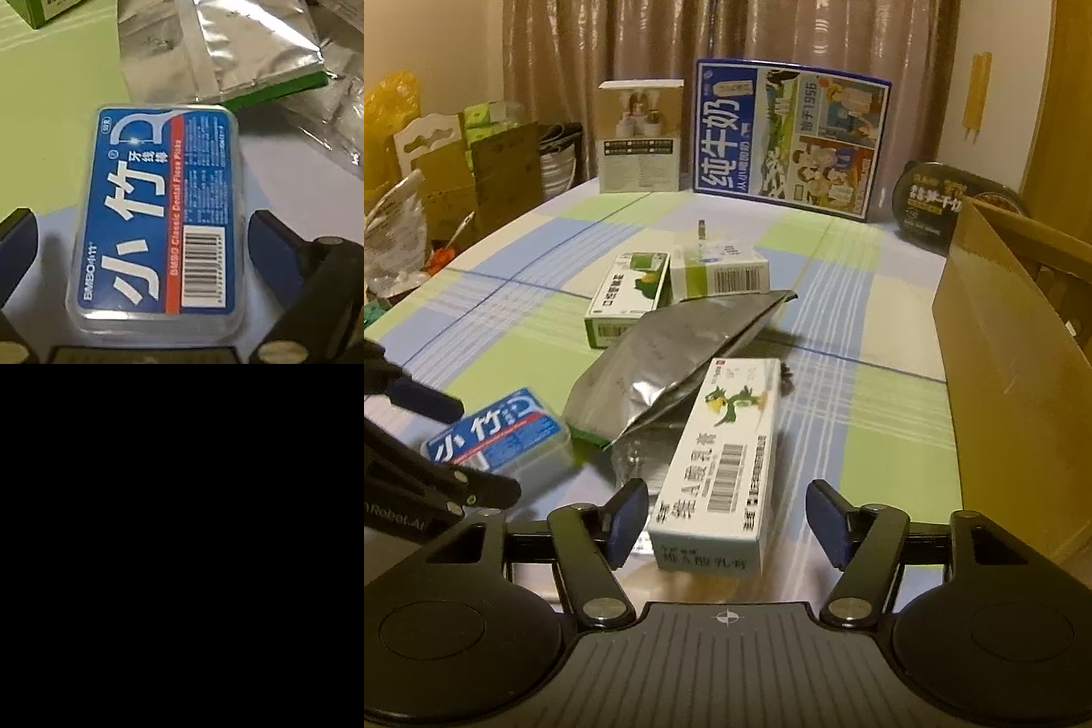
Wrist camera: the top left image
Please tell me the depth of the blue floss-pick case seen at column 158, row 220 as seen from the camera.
It's about 0.144 m away.
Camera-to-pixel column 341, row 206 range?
About 0.189 m.
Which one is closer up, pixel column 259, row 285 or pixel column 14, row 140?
Going with pixel column 259, row 285.
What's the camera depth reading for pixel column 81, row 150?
It's 0.200 m away.
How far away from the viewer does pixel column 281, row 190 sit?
It's 0.192 m away.
